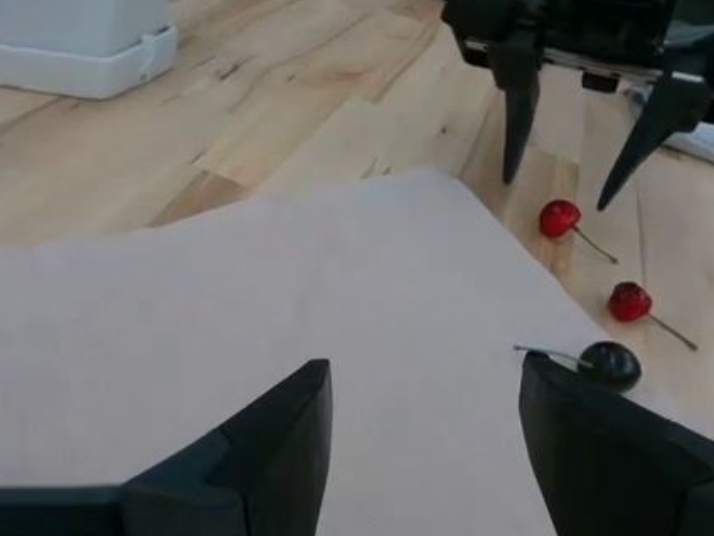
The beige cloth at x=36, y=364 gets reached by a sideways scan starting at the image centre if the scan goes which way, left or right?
left
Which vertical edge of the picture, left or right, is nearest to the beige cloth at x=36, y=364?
left
